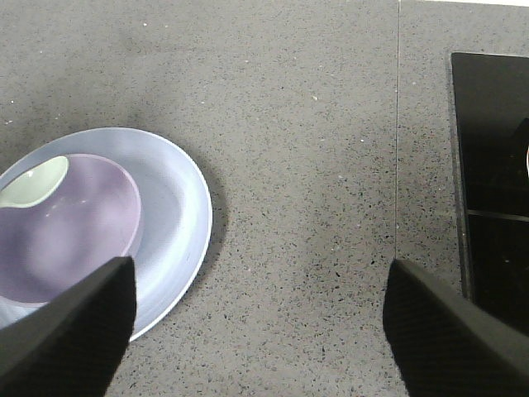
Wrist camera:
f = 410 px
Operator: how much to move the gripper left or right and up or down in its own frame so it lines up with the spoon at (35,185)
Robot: 21.0 cm left; 6.4 cm down.
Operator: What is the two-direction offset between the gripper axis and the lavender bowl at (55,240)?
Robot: 19.3 cm left; 11.2 cm down.
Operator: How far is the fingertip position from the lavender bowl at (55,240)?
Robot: 32.7 cm.
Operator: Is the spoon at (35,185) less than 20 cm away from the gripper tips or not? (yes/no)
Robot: No.
